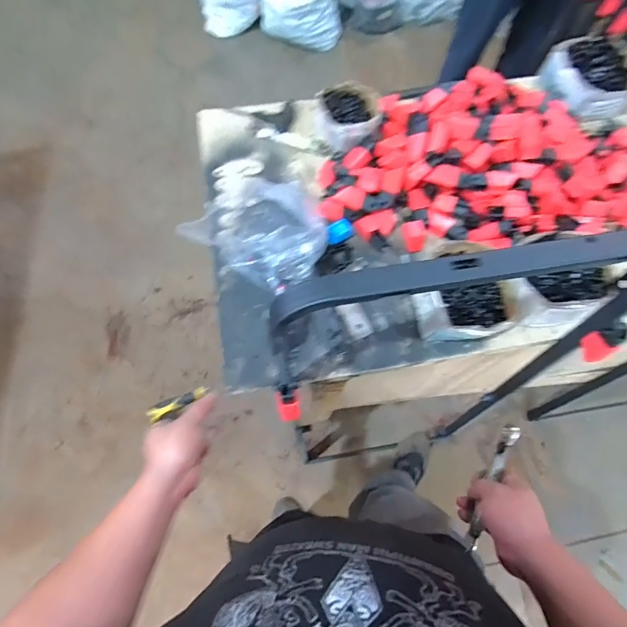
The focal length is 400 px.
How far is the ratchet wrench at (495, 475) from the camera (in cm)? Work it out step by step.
Edges: (516, 426), (468, 550)
Physical size across the view ≈ 17.5 cm
Apparent size = √((516 − 468)² + (550 − 426)²) = 133 px
Distance from the camera = focal length × physical size / apparent size = 400 × 17.5 / 133 = 52.6 cm
